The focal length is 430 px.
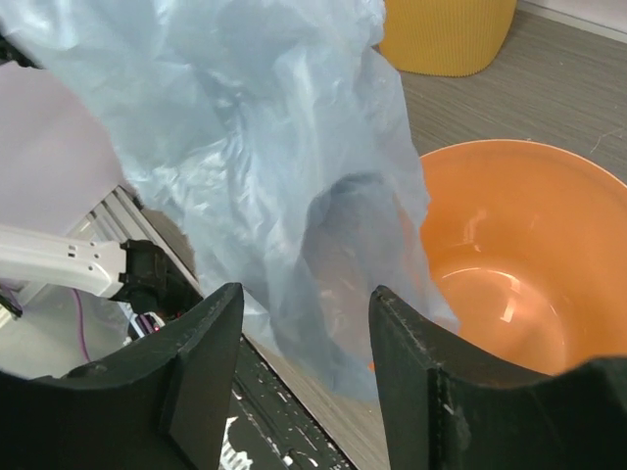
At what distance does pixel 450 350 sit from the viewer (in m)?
0.085

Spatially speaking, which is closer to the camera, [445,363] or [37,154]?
[445,363]

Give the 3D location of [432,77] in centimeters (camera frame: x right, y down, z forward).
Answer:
(20.1, -26.5, 71.5)

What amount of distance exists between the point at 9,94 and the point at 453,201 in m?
0.660

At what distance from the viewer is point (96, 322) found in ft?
2.382

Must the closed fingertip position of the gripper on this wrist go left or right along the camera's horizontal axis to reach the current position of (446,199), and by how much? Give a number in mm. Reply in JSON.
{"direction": "right", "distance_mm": 135}

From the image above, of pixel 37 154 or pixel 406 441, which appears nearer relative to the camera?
pixel 406 441

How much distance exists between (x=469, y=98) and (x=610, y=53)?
0.678 ft

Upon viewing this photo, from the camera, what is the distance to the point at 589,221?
1.177ft

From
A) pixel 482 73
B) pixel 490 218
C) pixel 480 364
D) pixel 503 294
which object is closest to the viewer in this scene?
pixel 480 364

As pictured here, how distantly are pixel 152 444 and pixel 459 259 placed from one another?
519 millimetres

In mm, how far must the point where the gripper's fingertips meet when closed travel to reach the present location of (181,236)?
639

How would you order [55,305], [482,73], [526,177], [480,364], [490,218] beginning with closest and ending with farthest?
[480,364] → [526,177] → [490,218] → [482,73] → [55,305]

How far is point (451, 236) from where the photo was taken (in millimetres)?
485

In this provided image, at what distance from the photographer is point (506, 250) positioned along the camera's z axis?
0.500 meters

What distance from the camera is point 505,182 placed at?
1.286ft

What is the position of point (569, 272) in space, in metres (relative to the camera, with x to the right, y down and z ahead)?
(0.268, 0.040, 0.442)

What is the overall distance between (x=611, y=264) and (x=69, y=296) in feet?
2.694

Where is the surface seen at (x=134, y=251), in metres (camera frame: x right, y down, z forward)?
(-0.242, 0.022, 0.572)

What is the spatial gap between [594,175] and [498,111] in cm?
36.3

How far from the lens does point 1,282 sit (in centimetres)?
78.6

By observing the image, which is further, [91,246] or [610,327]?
[91,246]

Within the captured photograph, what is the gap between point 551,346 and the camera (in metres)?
0.491

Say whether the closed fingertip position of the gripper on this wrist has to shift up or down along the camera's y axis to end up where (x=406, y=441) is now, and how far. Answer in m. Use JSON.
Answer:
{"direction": "down", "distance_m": 0.023}

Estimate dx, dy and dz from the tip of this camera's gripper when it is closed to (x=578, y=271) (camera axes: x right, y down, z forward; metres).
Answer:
(0.270, 0.017, 0.273)

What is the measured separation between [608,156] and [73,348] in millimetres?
875

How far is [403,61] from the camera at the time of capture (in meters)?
0.719
